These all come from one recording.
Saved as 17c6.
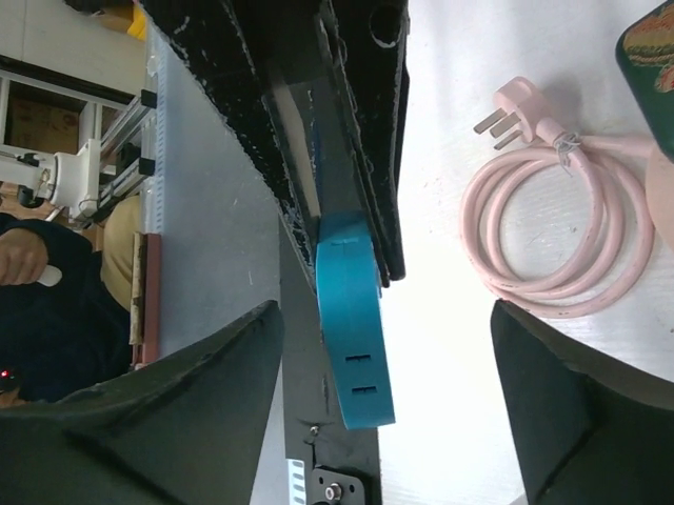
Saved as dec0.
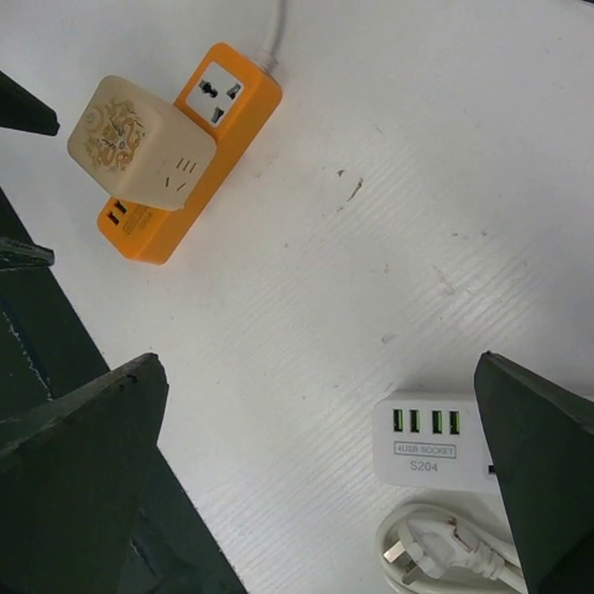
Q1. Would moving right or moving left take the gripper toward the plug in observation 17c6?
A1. right

